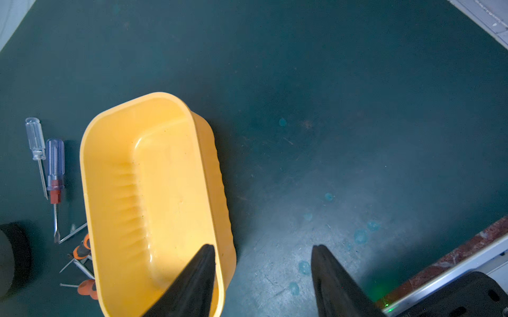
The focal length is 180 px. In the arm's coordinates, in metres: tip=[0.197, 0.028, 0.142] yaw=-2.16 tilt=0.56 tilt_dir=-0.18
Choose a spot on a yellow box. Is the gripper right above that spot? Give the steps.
Yellow box: pixel (156, 206)
Spot straight below the gripper: (285, 204)
Offset right in the image ~ -0.195 m
Offset up in the image ~ -0.012 m
Image right, in the arm's axes = (cos(yaw), sin(yaw)) = (cos(-2.16), sin(-2.16)) = (-0.556, -0.831)
Image up, in the arm's axes = (-sin(yaw), cos(yaw)) = (0.831, -0.556)
Move = offset right * image right + offset up * image up = -0.195 * (-0.556, -0.831) + (-0.012) * (0.831, -0.556) = (0.098, 0.169) m
Target = tip + move = (0.197, 0.028) + (0.098, 0.169) = (0.295, 0.197) m
Length of the move = sqrt(0.098**2 + 0.169**2) = 0.195 m
Lined up (within 0.02 m)? 0.195 >= 0.02, so no
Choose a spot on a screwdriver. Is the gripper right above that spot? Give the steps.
Screwdriver: pixel (53, 143)
Spot straight below the gripper: (285, 204)
Offset right in the image ~ -0.404 m
Offset up in the image ~ 0.080 m
Image right, in the arm's axes = (cos(yaw), sin(yaw)) = (cos(-2.16), sin(-2.16)) = (-0.556, -0.831)
Image up, in the arm's axes = (-sin(yaw), cos(yaw)) = (0.831, -0.556)
Move = offset right * image right + offset up * image up = -0.404 * (-0.556, -0.831) + 0.080 * (0.831, -0.556) = (0.291, 0.291) m
Target = tip + move = (0.197, 0.028) + (0.291, 0.291) = (0.488, 0.319) m
Length of the move = sqrt(0.291**2 + 0.291**2) = 0.412 m
Lined up (within 0.02 m)? 0.412 >= 0.02, so no
